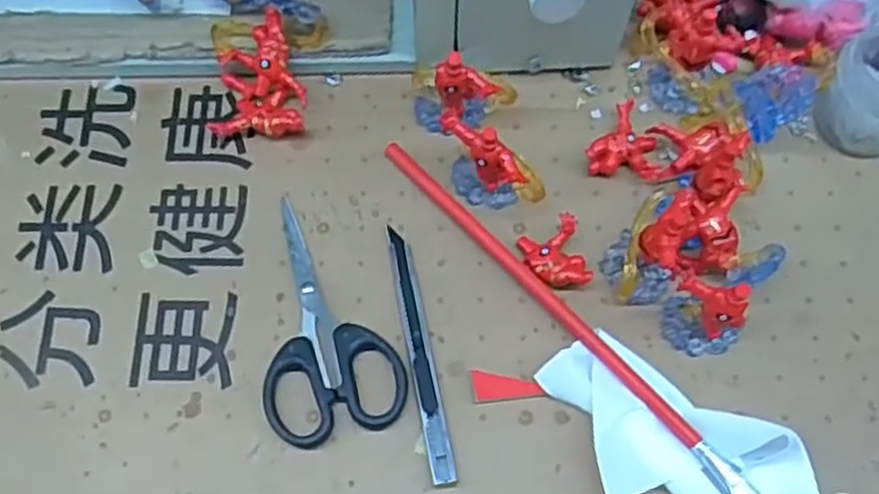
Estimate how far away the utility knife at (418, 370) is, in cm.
36.8
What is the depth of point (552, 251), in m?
0.369
